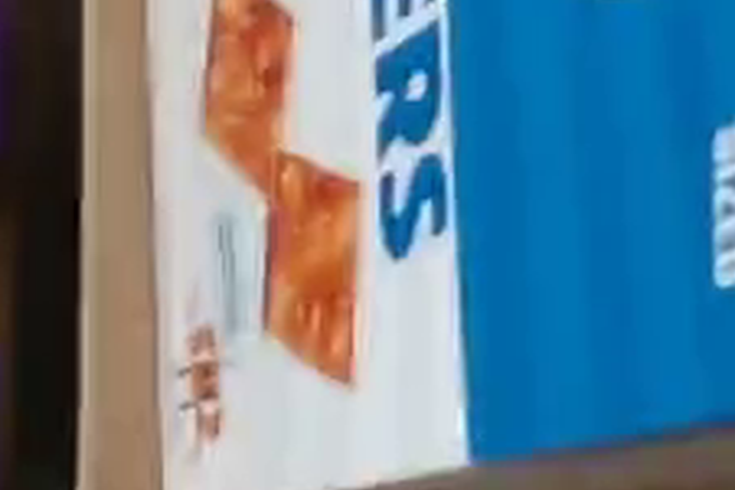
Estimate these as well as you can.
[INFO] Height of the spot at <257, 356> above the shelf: 5.7 centimetres
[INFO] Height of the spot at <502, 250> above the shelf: 14.4 centimetres
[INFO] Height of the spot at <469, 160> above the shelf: 13.7 centimetres
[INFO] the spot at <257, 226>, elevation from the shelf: 6.2 centimetres
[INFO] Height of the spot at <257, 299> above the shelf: 5.9 centimetres
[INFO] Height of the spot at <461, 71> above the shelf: 13.6 centimetres
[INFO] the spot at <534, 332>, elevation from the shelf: 15.1 centimetres
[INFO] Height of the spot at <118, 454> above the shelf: 0.0 centimetres
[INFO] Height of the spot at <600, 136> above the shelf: 16.7 centimetres
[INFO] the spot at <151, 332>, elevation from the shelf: 0.0 centimetres
